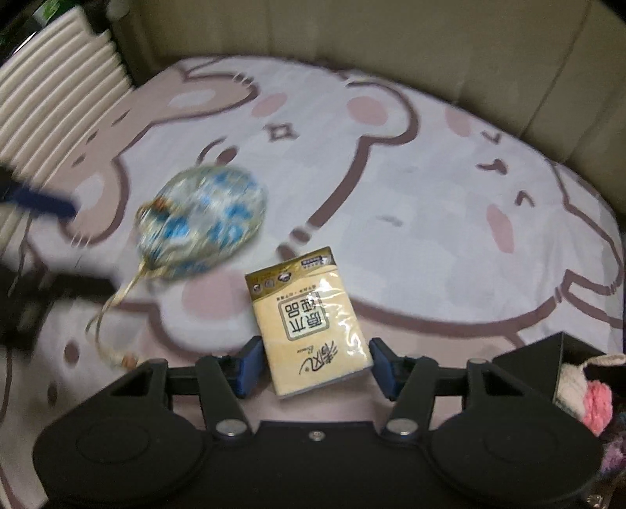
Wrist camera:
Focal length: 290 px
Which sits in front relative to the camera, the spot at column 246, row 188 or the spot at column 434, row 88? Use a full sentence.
When the spot at column 246, row 188 and the spot at column 434, row 88 are compared by distance to the camera, the closer is the spot at column 246, row 188.
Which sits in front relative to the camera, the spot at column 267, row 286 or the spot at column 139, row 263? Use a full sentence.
When the spot at column 267, row 286 and the spot at column 139, row 263 are compared by distance to the camera, the closer is the spot at column 267, row 286.
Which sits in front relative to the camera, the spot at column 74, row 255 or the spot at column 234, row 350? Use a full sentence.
When the spot at column 74, row 255 and the spot at column 234, row 350 are compared by distance to the camera, the closer is the spot at column 234, row 350.
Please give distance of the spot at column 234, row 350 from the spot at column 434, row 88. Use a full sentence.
A string stretched from the spot at column 234, row 350 to the spot at column 434, row 88 would measure 35.1 cm.
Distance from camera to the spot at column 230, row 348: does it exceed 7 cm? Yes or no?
Yes
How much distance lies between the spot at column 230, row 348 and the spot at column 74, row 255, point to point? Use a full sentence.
The spot at column 74, row 255 lies at a distance from the spot at column 230, row 348 of about 16.7 cm.
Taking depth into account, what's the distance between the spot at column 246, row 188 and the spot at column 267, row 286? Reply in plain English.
Straight-line distance, the spot at column 246, row 188 to the spot at column 267, row 286: 9.2 cm.
